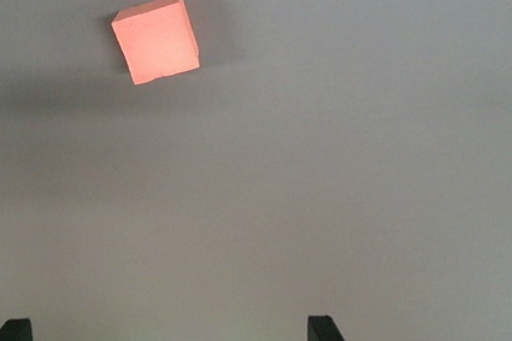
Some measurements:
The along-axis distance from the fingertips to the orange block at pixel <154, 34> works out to 259 mm.
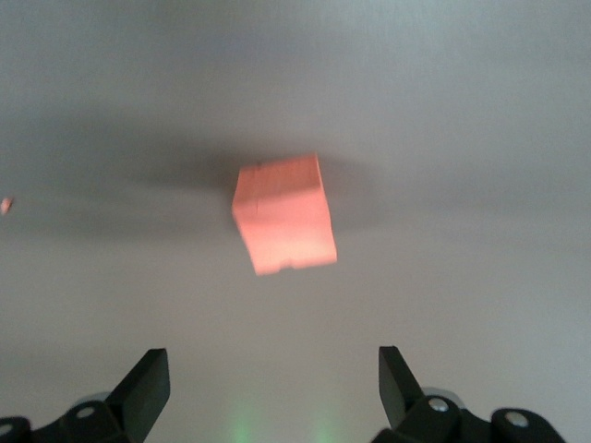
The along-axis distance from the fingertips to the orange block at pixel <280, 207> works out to 82 mm.
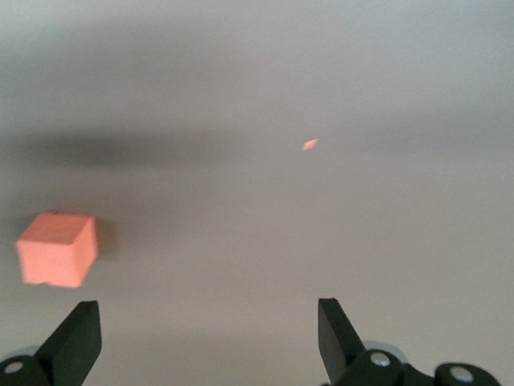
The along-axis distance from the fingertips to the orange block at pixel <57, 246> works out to 240 mm.
